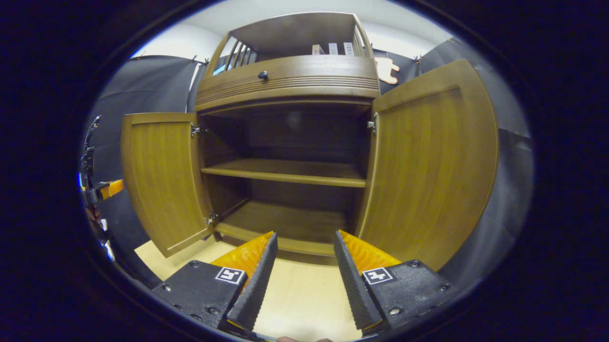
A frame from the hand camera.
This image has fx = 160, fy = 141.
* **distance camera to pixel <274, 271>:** 50.0 cm
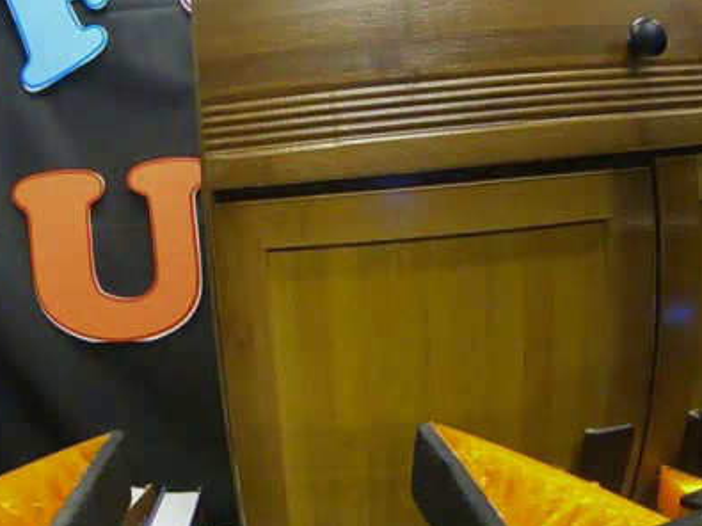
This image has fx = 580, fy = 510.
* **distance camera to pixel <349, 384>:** 33.3 cm
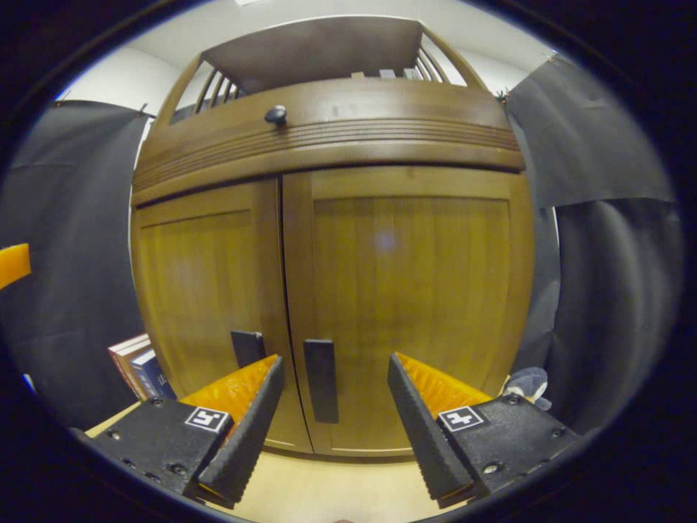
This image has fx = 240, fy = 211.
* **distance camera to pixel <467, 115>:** 20.0 cm
